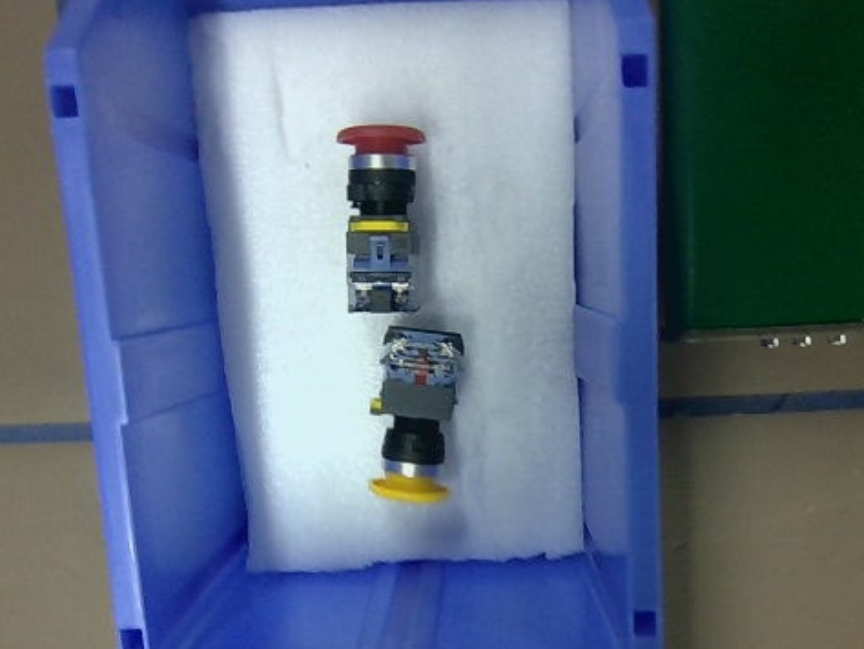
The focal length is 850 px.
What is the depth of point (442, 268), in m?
0.405
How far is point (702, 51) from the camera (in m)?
0.347
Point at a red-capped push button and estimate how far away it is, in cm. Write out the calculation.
Pixel: (370, 139)
Opposite edges: (338, 139), (423, 139)
Size in the image = 423 - 338 = 85 px
Actual size: about 3.7 cm
Distance from the camera = focal length * actual size / size in the image = 850 * 3.7 / 85 = 37.0 cm
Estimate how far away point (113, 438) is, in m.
0.316
